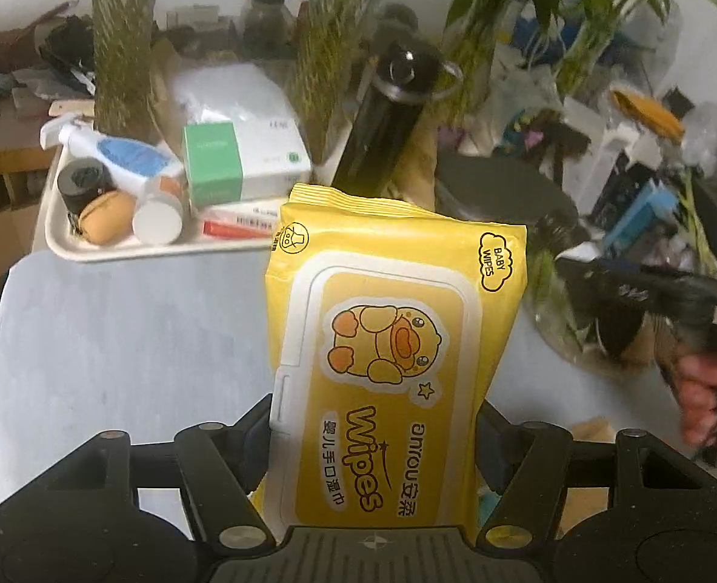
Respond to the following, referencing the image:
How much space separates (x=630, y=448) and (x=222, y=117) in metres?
0.509

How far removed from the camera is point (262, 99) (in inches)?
20.28

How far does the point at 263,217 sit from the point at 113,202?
16.6 cm

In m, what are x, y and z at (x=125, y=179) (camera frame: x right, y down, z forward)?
(-0.262, -0.126, 0.444)

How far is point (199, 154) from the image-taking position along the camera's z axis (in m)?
0.432

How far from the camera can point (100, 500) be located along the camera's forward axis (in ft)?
0.200

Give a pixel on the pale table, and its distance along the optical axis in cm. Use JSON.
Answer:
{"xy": [124, 345], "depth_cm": 37.5}

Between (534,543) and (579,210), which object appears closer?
(534,543)

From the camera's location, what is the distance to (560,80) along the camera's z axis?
2.205 ft

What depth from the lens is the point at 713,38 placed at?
0.873 m

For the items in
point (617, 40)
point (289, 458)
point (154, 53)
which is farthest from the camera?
point (617, 40)

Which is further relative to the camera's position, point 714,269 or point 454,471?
point 714,269

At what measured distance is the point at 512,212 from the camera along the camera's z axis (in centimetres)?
53.7

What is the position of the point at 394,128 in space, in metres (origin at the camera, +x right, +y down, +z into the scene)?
(0.037, -0.168, 0.443)

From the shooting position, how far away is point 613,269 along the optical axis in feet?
0.944

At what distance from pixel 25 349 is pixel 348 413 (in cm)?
38.5

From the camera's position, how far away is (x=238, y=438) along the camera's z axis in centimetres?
10.6

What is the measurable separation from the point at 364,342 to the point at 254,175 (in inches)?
14.27
